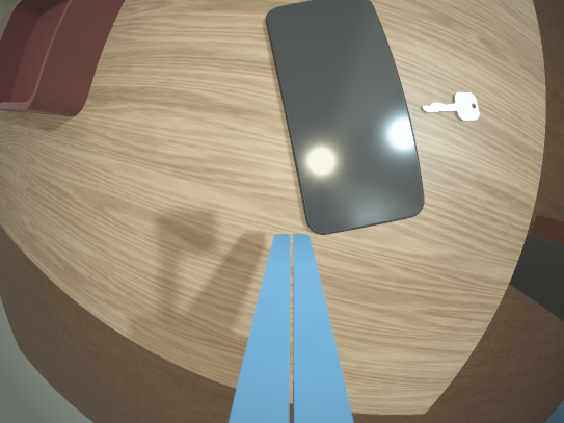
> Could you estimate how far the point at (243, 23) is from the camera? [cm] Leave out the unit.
14
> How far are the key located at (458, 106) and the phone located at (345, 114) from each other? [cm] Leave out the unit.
8
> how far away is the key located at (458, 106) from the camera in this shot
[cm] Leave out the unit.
13
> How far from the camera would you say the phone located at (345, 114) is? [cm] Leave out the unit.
14
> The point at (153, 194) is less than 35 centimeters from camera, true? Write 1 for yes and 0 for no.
1
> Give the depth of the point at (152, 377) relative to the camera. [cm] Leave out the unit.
141
